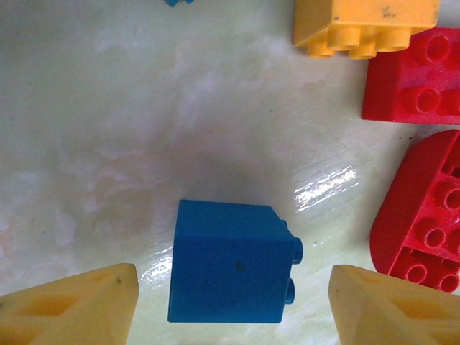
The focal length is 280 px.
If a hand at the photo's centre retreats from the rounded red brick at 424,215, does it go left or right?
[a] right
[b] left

b

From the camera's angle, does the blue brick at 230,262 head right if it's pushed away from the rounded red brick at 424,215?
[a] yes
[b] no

b

